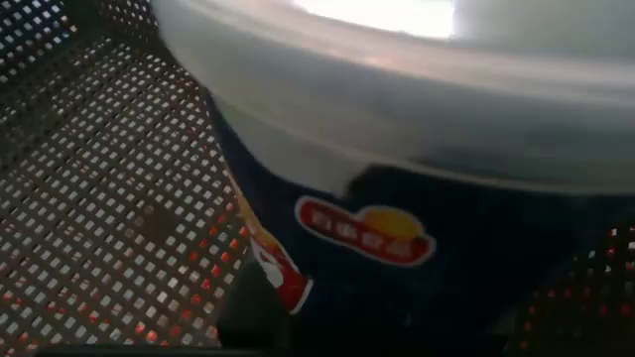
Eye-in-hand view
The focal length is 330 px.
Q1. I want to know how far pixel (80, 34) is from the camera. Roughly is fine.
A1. ~33 centimetres

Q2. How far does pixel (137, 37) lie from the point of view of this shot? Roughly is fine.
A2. ~33 centimetres

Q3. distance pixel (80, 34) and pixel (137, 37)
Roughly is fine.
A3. ~6 centimetres

